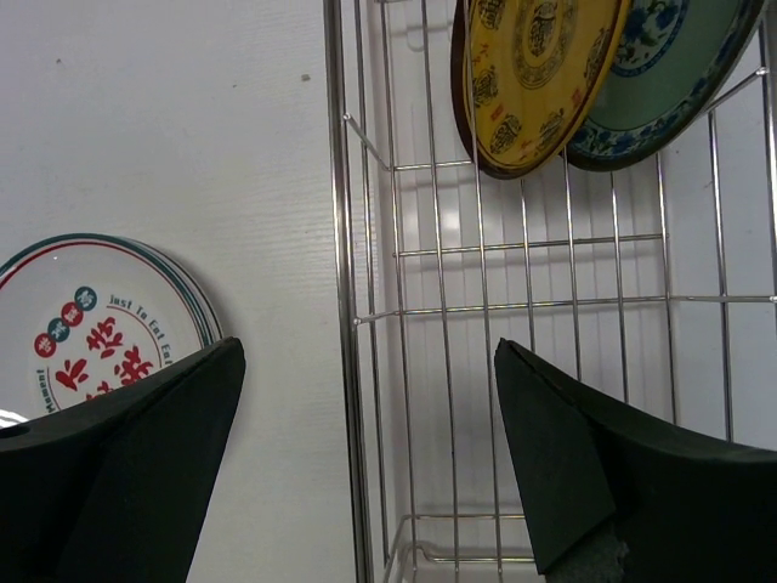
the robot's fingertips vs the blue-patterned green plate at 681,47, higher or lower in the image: lower
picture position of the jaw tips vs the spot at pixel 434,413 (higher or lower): higher
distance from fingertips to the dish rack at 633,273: 9.0 in
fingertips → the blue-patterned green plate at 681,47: 7.6 in
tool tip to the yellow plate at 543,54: 7.2 in
